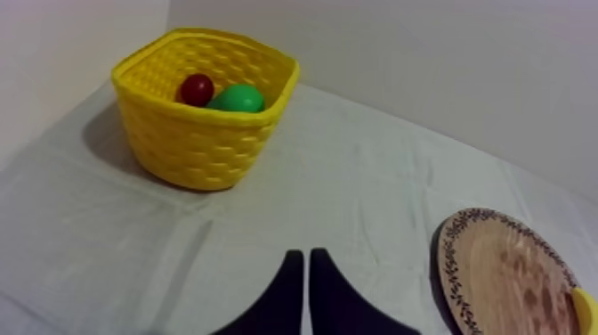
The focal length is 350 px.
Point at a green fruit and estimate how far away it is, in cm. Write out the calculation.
Pixel: (239, 98)
Edges: (214, 98), (262, 98)
Apparent size = 262 - 214 = 48 px
True size ~ 6.1 cm
Distance from the camera = focal length * true size / apparent size = 350 * 6.1 / 48 = 44.5 cm
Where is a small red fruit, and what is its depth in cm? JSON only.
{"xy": [197, 85], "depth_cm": 44.5}
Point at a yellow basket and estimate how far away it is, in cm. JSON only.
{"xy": [196, 144], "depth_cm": 30.3}
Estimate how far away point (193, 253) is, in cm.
30.3
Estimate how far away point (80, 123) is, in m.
0.39
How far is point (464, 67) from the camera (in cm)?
57.1
